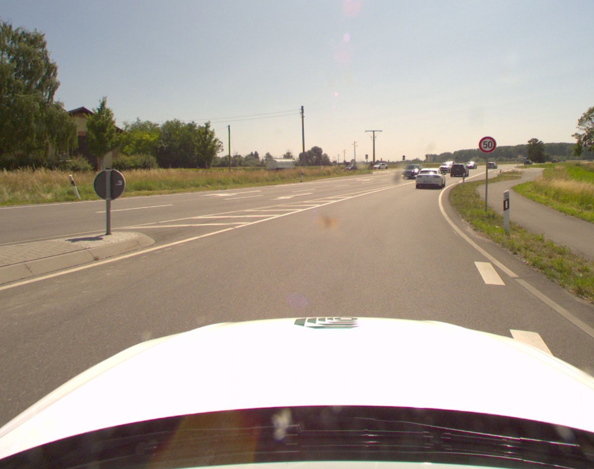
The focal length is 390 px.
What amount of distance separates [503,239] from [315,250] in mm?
4200

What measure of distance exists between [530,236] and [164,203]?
12.7m

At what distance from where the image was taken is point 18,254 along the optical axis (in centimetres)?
624

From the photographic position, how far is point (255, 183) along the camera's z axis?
1238 inches

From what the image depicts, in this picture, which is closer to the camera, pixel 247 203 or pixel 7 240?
pixel 7 240

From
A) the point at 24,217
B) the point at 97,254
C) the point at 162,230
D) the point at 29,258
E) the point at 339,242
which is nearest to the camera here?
the point at 29,258

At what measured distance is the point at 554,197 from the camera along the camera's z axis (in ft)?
67.6

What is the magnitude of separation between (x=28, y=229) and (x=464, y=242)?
9.85 meters

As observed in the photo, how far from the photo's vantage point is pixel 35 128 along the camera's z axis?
125 feet

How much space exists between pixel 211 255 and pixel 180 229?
9.70 feet

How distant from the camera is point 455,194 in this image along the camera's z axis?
20908 mm

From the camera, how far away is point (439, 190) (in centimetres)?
2423

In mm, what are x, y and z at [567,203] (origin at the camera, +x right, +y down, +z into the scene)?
(13364, -1466, 18328)

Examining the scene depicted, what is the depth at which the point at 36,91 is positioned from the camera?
37833mm

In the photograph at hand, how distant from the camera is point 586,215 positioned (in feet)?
43.6

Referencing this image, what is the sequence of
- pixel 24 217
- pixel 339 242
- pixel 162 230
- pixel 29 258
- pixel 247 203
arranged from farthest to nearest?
1. pixel 247 203
2. pixel 24 217
3. pixel 162 230
4. pixel 339 242
5. pixel 29 258

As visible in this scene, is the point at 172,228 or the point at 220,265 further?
the point at 172,228

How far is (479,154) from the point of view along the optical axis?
13.4 m

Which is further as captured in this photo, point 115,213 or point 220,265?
point 115,213

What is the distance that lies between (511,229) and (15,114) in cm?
4135

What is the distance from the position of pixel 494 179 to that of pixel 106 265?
4331 centimetres

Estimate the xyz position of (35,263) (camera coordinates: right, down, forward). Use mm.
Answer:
(-3763, 367, 6008)

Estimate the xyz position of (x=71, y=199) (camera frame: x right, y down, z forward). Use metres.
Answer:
(-9.45, -1.54, 16.99)
